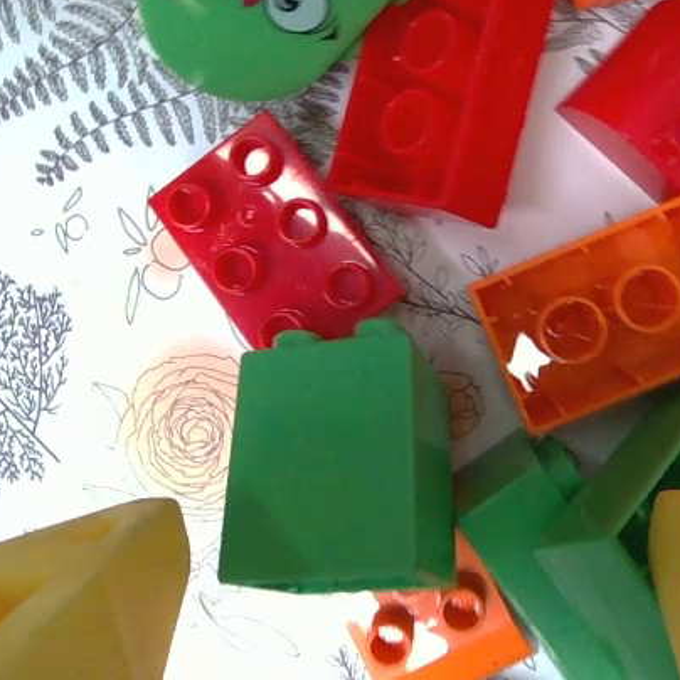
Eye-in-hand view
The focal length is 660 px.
Viewing this photo the right way up, on which side of the orange brick seen at (635, 305) does the green brick seen at (340, 504) appear: left or right? -> left
If the image were flipped top-to-bottom, would the orange brick seen at (635, 305) lie to the right or left of the red lego seen at (433, 123)? -> right
